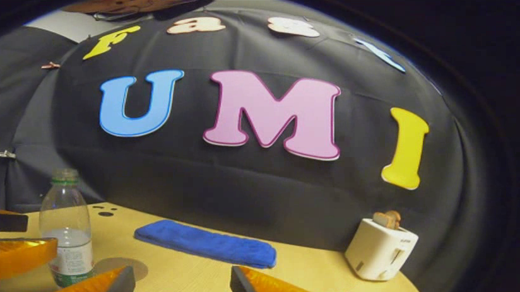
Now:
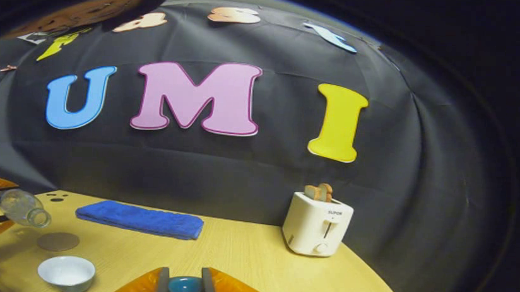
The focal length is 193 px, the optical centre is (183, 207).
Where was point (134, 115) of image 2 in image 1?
[208, 127]
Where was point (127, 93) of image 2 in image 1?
[197, 101]
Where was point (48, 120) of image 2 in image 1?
[102, 125]
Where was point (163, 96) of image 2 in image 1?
[241, 109]
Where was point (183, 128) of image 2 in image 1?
[264, 147]
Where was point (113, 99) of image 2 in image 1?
[180, 107]
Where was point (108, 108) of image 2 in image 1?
[174, 117]
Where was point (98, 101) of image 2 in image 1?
[163, 108]
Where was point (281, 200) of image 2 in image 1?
[347, 226]
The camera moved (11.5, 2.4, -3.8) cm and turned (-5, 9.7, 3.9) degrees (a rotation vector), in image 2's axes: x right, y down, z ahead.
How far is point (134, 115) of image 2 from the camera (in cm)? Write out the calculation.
Match in image 1: (208, 127)
Lens distortion: too large to triangulate
Depth by eye ≈ 51.2 cm
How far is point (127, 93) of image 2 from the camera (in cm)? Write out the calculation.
Match in image 1: (197, 101)
Lens distortion: too large to triangulate
Depth by eye ≈ 47.9 cm
